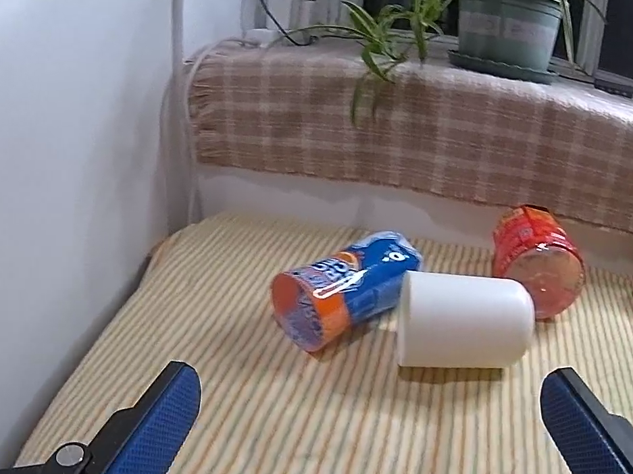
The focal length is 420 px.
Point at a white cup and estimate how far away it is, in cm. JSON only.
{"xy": [452, 319], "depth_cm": 28.4}
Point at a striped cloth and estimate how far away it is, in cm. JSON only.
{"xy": [606, 161], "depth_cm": 39.2}
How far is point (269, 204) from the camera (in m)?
0.51
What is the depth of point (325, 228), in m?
0.50
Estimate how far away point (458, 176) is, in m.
0.44
